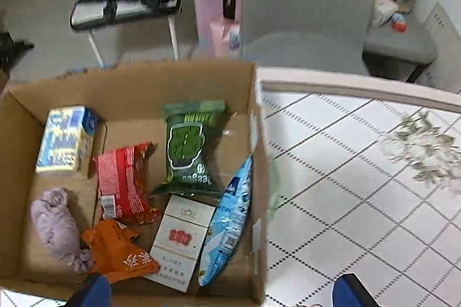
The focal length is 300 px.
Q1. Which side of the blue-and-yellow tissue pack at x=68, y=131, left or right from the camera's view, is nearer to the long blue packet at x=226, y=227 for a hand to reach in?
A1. right

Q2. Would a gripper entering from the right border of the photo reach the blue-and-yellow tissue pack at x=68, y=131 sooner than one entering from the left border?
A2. no

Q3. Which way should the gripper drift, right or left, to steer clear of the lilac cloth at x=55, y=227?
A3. right

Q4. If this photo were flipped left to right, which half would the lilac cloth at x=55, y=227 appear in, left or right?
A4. right

